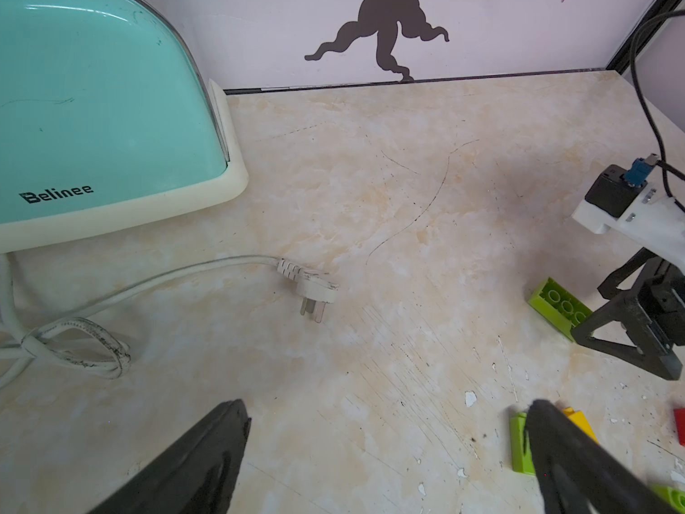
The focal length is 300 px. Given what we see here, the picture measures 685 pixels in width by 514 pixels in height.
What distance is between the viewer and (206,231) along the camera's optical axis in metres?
0.336

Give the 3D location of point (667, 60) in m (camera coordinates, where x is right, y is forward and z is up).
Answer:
(0.705, 0.558, 0.400)

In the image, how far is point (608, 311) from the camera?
0.230m

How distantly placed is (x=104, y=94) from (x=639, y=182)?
0.406 metres

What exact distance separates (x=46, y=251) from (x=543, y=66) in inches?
33.53

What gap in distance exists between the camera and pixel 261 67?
0.460 m

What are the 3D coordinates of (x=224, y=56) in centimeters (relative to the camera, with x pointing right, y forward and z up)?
(-16.1, 43.9, 26.3)

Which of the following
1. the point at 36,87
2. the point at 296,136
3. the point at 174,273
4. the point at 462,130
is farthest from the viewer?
the point at 462,130

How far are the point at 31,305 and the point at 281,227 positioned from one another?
213 millimetres

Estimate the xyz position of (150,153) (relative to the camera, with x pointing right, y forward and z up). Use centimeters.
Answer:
(-16.0, 27.6, 8.2)

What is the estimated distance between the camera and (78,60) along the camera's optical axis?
8.42 inches

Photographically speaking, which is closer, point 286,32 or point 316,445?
point 316,445

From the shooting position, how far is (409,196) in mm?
380

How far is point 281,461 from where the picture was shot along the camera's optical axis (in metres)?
0.245

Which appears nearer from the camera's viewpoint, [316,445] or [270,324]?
[316,445]

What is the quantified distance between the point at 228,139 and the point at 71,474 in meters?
0.291

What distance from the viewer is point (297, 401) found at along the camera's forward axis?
26.6cm

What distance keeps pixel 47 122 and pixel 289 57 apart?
1.057ft

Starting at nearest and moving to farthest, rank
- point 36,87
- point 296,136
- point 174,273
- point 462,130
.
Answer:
point 36,87 → point 174,273 → point 296,136 → point 462,130

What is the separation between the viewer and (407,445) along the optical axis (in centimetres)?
25.3

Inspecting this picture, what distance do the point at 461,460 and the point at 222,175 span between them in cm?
33.4

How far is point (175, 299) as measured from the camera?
30.1 cm
